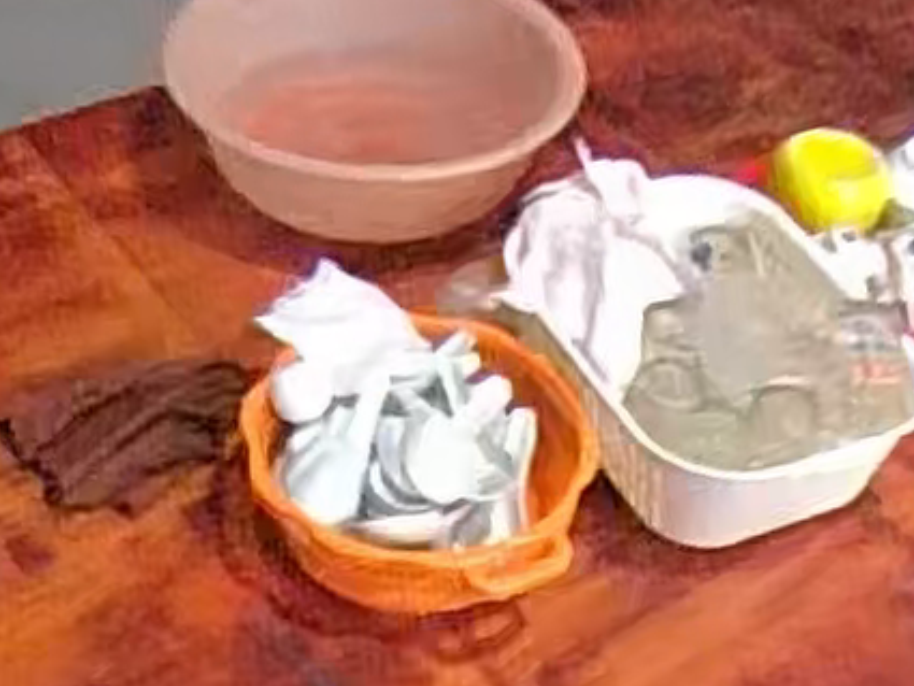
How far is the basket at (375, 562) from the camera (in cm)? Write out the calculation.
Edge pixels: (241, 460), (598, 460)
Real span ≈ 23.1 cm
Apparent span = 598 - 241 = 357 px
Focal length ≈ 1530 px
Distance = focal length × real span / apparent span = 1530 × 23.1 / 357 = 99.0 cm
